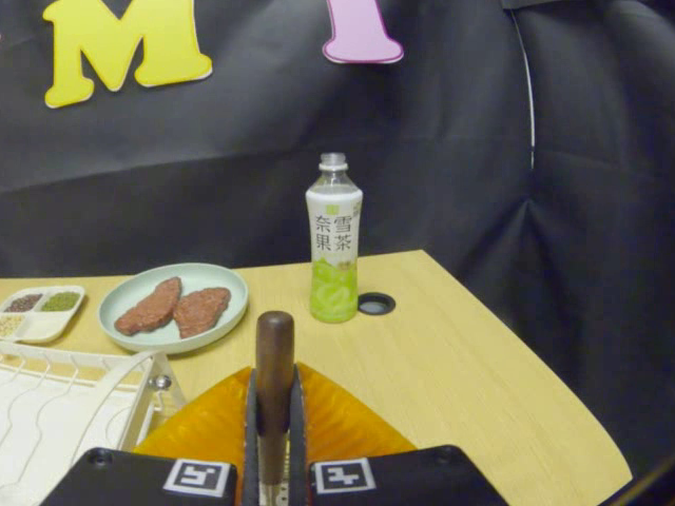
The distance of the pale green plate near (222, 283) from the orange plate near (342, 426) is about 16.9 in.
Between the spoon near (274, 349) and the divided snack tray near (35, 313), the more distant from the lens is the divided snack tray.
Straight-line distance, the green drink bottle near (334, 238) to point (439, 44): 22.4 in.
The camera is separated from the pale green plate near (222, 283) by 19.3 in.
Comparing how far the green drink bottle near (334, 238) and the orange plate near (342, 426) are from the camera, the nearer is the orange plate.
